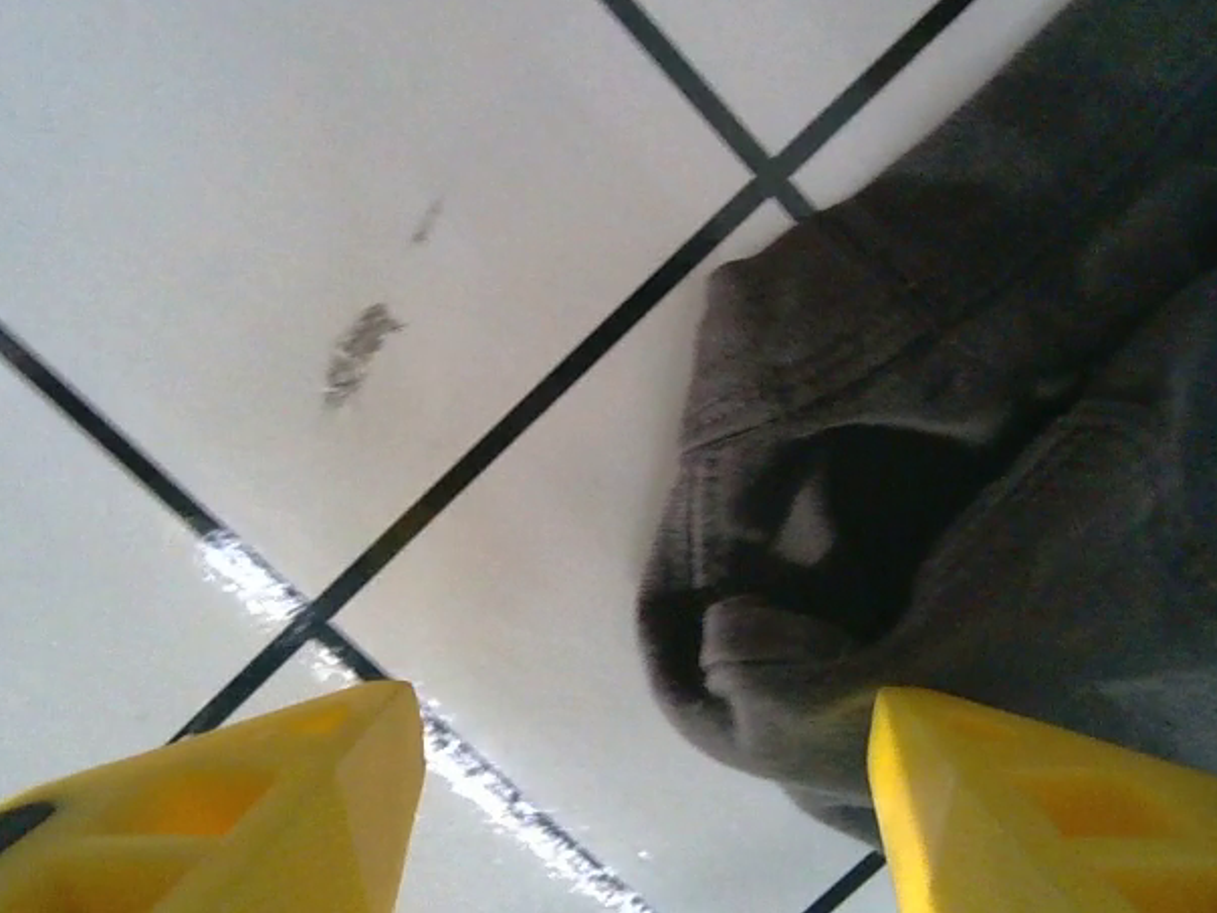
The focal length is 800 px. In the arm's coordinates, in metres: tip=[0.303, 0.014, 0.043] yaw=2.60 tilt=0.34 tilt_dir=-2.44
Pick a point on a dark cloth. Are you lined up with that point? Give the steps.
Dark cloth: pixel (985, 415)
Going straight down, the gripper lands at: (618, 615)
Error right in the image: about 0.053 m
Error up in the image: about 0.033 m
Image right, in the arm's axes = (cos(yaw), sin(yaw)) = (cos(2.60), sin(2.60)) = (-0.857, 0.516)
Image up, in the arm's axes = (-sin(yaw), cos(yaw)) = (-0.516, -0.857)
Move = error right * image right + error up * image up = 0.053 * (-0.857, 0.516) + 0.033 * (-0.516, -0.857) = (-0.062, -0.001) m
Goal = tip + move = (0.303, 0.014) + (-0.062, -0.001) = (0.241, 0.013) m
Distance to move = sqrt((-0.062)^2 + (-0.001)^2) = 0.062 m
Lined up (within 0.02 m)? 0.062 >= 0.02, so no
